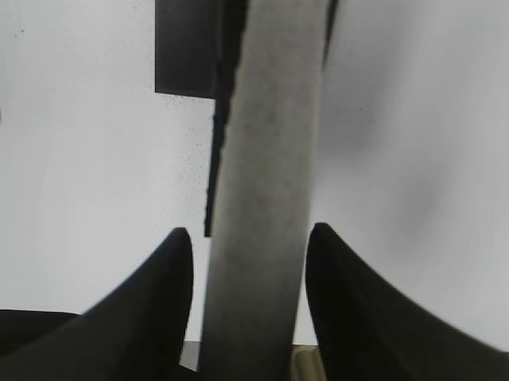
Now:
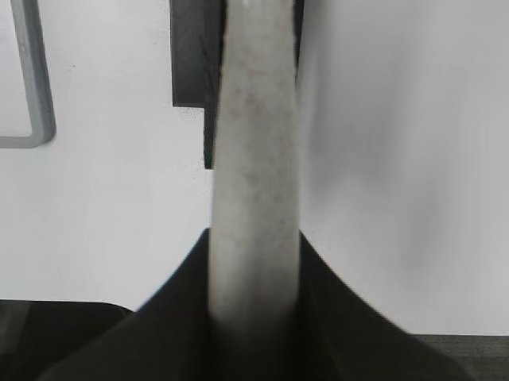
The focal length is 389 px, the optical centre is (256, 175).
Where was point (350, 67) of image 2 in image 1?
[384, 54]
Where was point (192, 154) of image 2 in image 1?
[177, 150]
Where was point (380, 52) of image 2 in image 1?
[424, 37]
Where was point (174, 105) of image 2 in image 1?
[157, 91]
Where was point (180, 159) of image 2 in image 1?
[161, 155]
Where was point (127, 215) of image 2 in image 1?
[94, 218]
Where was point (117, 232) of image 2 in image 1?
[81, 236]
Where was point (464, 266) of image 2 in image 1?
[476, 281]
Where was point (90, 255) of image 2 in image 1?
[47, 262]
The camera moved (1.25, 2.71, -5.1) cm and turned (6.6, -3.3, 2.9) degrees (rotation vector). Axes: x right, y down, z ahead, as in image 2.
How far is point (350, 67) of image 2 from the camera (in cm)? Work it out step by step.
Match in image 1: (384, 54)
Lens distortion: small
Corrected for the turn = (384, 54) rotated by (-6.6, 3.3, -2.9) degrees = (400, 93)
Parallax in x = 400 − 350 = 50 px
Pixels from centre = 400 − 256 = 144 px
Depth = (focal length × move right − pixels from centre × move ahead) / parallax = (389 × 1.25 − 144 × (-5.1)) / 50 = (486.25 − (-734.4)) / 50 = 1220.65 / 50 = 24.4 cm
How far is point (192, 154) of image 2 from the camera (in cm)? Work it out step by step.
Match in image 1: (177, 150)
Lens distortion: small
Corrected for the turn = (177, 150) rotated by (-6.6, 3.3, -2.9) degrees = (200, 198)
Parallax in y = 198 − 154 = 44 px
Pixels from centre = 198 − 175 = 23 px
Depth = (focal length × move down − pixels from centre × move ahead) / parallax = (389 × 2.71 − 23 × (-5.1)) / 44 = (1054.19 − (-117.3)) / 44 = 1171.49 / 44 = 26.6 cm
